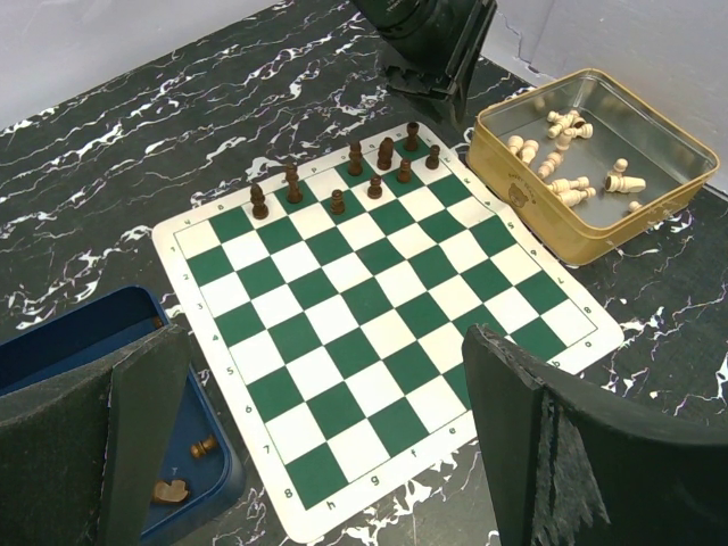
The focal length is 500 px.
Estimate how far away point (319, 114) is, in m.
0.599
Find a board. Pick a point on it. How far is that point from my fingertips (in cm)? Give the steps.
Where the fingertips would meet: pixel (322, 336), depth: about 14.9 cm
Board: pixel (332, 300), depth: about 45.6 cm
Forward = object depth - fingertip depth = 45.6 - 14.9 = 30.7 cm
Right of the fingertips: about -0.7 cm
Down from the fingertips: about 0.3 cm
Distance = sqrt(forward^2 + right^2 + down^2) = sqrt(30.7^2 + (-0.7)^2 + 0.3^2) = 30.7 cm
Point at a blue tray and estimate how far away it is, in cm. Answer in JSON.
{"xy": [84, 334], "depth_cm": 41.4}
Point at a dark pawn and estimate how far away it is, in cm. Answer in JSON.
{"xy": [377, 179], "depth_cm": 50.6}
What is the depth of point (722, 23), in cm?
47.1
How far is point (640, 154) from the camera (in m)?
0.553
